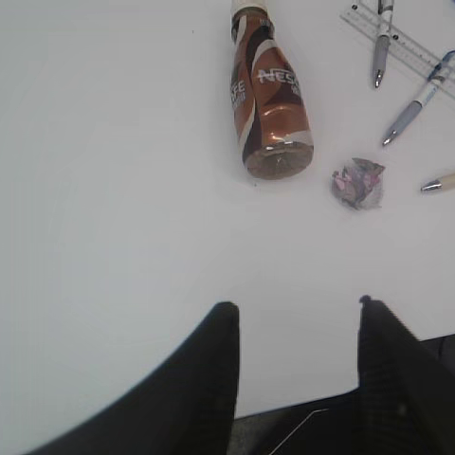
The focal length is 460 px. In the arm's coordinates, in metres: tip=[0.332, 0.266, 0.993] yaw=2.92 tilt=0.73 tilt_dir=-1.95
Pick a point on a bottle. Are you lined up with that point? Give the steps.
Bottle: pixel (270, 118)
Where the gripper would land if lowered straight down: (249, 364)
Gap right in the picture: about 0.005 m
Gap up in the picture: about 0.171 m
Picture right, in the arm's axes = (cos(yaw), sin(yaw)) = (cos(2.92), sin(2.92)) = (-0.976, 0.220)
Picture up, in the arm's axes = (-sin(yaw), cos(yaw)) = (-0.220, -0.976)
Move = gap right * picture right + gap up * picture up = 0.005 * (-0.976, 0.220) + 0.171 * (-0.220, -0.976) = (-0.043, -0.166) m
Goal = tip + move = (0.332, 0.266) + (-0.043, -0.166) = (0.289, 0.100) m
Length of the move = sqrt((-0.043)^2 + (-0.166)^2) = 0.171 m
Lined up (within 0.02 m)? 0.171 >= 0.02, so no
